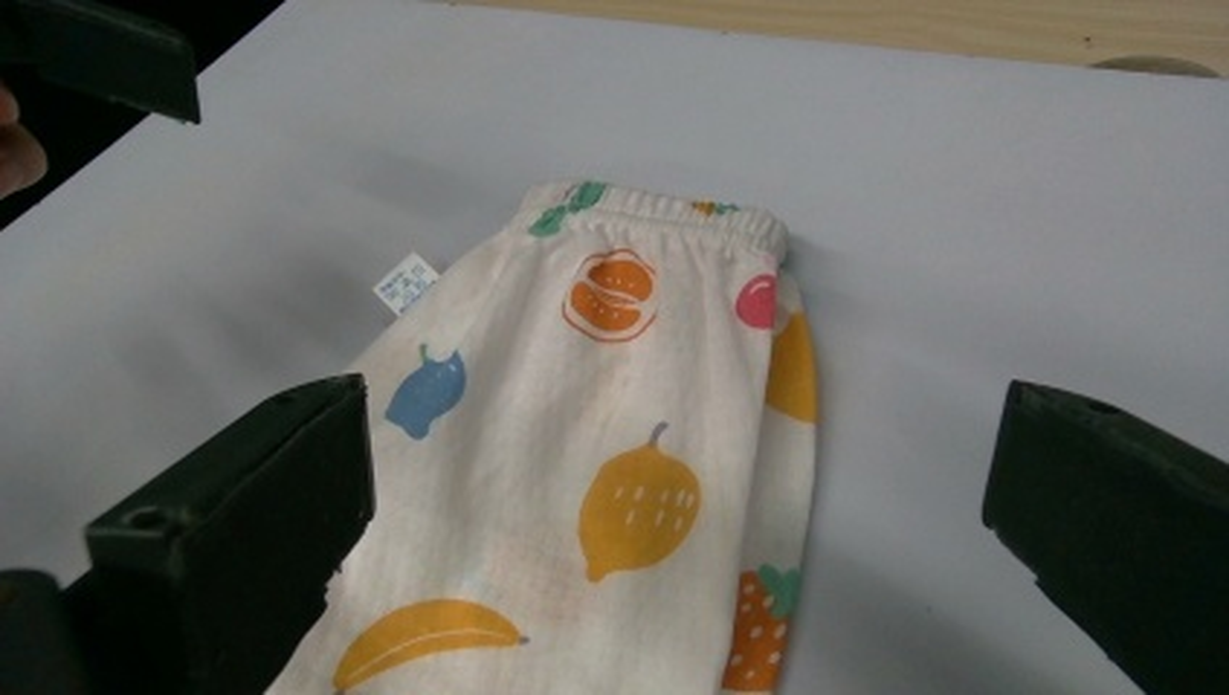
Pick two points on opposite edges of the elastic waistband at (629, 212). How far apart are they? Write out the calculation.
Physical size ≈ 8.4 cm
Edges: (526, 197), (787, 237)
Size in the image = √((787 − 526)² + (237 − 197)²) = 264 px
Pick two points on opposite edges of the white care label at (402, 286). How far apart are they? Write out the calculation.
Physical size ≈ 2.0 cm
Edges: (385, 304), (424, 265)
Size in the image = √((424 − 385)² + (304 − 265)²) = 55 px
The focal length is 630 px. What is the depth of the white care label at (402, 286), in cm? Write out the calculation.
Depth = focal length × physical size ÷ size in the image = 630 × 2.0 ÷ 55 = 22.9 cm
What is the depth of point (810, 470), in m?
0.15
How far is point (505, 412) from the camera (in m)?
0.17
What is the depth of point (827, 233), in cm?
19.5
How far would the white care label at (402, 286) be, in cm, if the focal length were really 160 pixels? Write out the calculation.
Depth = focal length × physical size ÷ size in the image = 160 × 2.0 ÷ 55 = 5.8 cm
